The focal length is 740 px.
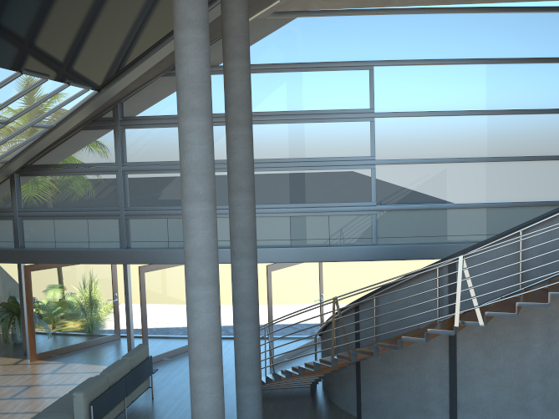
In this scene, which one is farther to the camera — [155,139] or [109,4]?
[155,139]

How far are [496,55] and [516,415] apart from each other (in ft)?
24.5

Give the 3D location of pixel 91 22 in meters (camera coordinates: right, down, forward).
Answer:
(-2.53, -2.53, 10.34)

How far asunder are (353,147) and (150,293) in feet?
16.0

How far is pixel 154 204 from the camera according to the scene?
14875 mm

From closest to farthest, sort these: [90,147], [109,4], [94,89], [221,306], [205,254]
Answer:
[205,254], [109,4], [94,89], [90,147], [221,306]

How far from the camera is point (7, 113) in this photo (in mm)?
12017

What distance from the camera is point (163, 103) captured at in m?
14.7

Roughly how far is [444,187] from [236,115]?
5.42 m

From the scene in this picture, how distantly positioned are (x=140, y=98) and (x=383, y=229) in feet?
17.7

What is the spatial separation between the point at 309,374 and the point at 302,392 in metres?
1.72

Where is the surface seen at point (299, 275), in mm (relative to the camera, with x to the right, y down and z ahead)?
(412, 1340, 15076)

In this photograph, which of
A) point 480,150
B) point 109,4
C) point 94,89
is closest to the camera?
point 109,4

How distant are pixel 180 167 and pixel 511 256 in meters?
4.22

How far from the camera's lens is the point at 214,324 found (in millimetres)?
8253

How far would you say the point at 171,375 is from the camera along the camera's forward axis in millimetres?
13862

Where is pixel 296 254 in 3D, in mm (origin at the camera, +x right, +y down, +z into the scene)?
(322, 872, 14141)

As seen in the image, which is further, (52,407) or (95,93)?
(95,93)

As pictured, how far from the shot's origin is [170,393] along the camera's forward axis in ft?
41.7

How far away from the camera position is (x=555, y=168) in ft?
46.5

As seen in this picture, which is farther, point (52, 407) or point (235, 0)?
point (52, 407)

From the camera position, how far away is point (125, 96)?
14.8 metres

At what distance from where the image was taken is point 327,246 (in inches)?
554
